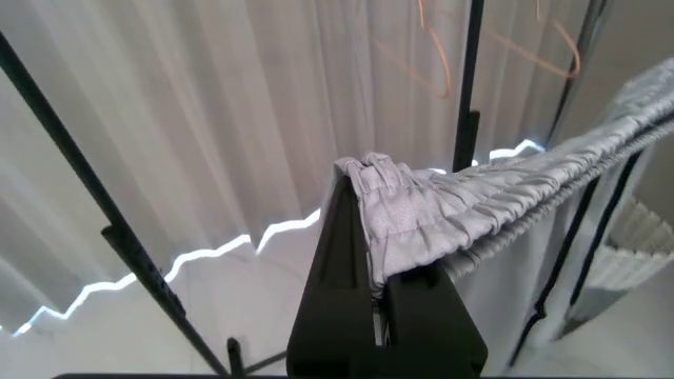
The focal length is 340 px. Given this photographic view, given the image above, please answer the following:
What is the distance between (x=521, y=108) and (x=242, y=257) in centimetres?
151.1

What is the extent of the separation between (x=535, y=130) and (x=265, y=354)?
1.698m

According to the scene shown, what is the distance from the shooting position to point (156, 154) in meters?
1.171

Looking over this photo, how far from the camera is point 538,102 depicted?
5.603ft

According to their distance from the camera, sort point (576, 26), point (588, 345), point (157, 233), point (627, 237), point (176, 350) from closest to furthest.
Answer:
point (627, 237)
point (588, 345)
point (176, 350)
point (157, 233)
point (576, 26)

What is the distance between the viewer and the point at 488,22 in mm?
1347

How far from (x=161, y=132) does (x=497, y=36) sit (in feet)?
4.429

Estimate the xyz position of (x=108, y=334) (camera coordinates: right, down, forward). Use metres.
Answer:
(-0.838, 0.519, 1.230)

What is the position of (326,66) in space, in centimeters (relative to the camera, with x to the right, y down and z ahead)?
(-4.0, -44.5, 120.9)

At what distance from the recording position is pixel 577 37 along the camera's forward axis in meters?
1.544

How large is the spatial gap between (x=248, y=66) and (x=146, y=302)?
3.220ft

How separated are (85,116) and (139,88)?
0.180 m

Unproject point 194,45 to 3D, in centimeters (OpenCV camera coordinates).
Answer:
(-43.9, -44.6, 102.9)

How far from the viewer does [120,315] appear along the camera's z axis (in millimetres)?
1289

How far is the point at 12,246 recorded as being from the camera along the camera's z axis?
1.142 m

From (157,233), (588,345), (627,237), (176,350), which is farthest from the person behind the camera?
(157,233)

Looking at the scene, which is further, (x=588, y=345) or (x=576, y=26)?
(x=576, y=26)

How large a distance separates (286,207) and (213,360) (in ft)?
2.464

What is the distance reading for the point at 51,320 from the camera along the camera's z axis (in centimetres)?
129.0

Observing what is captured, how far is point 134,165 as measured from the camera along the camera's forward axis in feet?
3.835

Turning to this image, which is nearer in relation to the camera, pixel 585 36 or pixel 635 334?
pixel 635 334

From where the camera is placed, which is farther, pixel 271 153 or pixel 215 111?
pixel 271 153

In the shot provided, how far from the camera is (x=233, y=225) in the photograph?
145.7 cm
